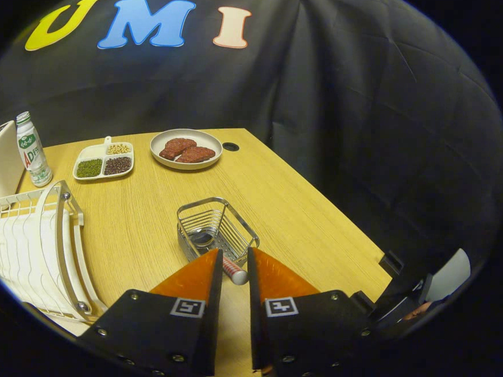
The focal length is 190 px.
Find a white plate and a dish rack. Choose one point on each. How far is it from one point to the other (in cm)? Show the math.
White plate: pixel (206, 140), depth ~ 56.8 cm
Dish rack: pixel (196, 234), depth ~ 25.7 cm
Difference in the image plane ~ 22.9 cm
Depth difference = 56.8 - 25.7 = 31.1 cm
Straight-line distance = sqrt(difference in the image plane**2 + depth difference**2) = sqrt(22.9**2 + 31.1**2) = 38.6 cm
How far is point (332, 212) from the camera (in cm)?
40.3
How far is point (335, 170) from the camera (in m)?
0.796
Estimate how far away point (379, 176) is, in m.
0.612
